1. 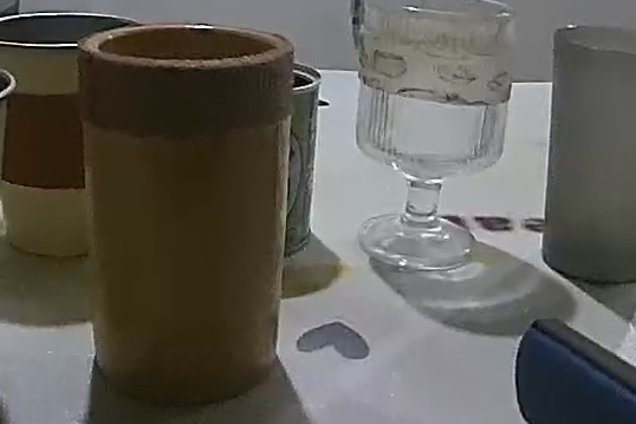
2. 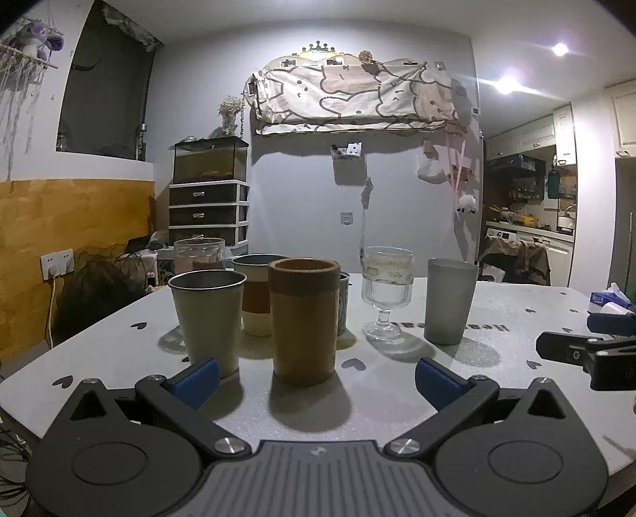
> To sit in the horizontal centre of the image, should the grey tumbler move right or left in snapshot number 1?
left
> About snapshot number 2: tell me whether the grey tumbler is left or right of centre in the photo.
right
